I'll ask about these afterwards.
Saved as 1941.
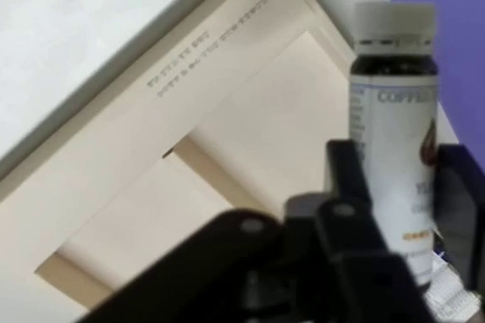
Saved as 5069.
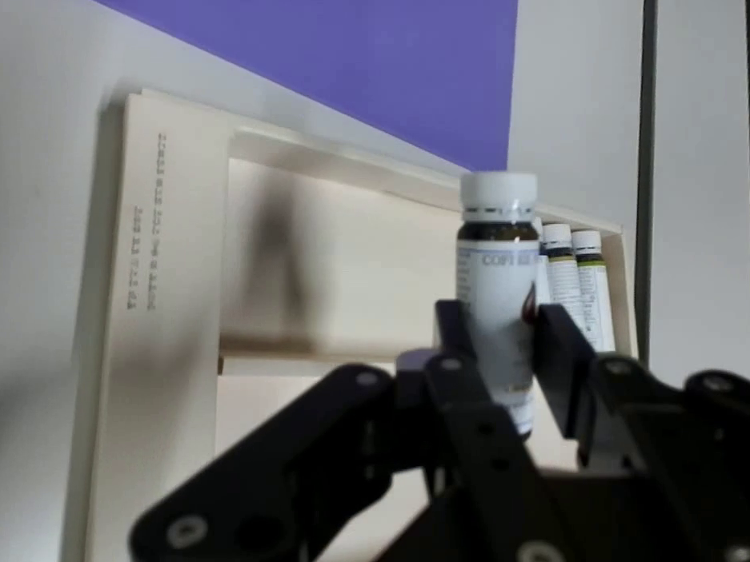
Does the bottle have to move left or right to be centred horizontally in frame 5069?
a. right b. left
b
